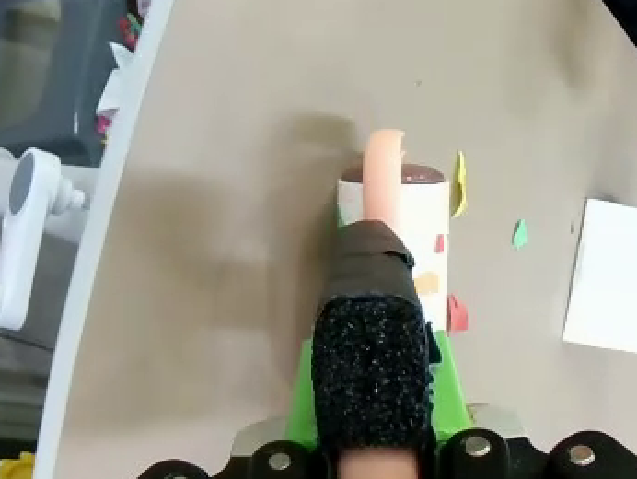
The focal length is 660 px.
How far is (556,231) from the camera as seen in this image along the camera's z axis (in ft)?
1.370

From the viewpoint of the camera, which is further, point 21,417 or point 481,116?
point 21,417

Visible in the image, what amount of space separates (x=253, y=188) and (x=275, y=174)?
0.012 metres

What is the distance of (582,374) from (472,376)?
17.2 centimetres

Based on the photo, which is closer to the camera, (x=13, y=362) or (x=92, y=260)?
(x=92, y=260)

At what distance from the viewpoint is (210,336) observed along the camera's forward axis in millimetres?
234

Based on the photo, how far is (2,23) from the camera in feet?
2.821

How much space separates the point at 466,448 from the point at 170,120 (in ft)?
0.490

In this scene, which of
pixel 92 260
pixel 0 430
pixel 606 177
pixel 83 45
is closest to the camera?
pixel 92 260

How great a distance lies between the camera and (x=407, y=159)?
300mm

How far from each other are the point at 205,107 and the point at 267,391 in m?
0.112

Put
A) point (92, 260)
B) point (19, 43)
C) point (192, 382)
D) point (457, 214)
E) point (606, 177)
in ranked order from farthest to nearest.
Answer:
point (19, 43)
point (606, 177)
point (457, 214)
point (192, 382)
point (92, 260)

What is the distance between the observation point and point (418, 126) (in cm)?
30.2

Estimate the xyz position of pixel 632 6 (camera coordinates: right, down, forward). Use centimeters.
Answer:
(33.6, -24.8, 62.9)

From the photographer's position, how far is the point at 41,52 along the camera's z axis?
0.925 meters

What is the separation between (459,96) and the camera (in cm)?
32.3

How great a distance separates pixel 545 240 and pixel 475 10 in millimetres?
159

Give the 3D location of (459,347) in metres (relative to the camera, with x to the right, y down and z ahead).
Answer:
(0.075, 0.058, 0.349)

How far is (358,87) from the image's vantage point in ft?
0.887

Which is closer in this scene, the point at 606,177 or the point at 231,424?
the point at 231,424

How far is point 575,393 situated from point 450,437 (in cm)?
42.0

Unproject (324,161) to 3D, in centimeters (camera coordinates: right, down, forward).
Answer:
(0.2, -3.1, 26.2)

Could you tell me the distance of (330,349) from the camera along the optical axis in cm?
11.1
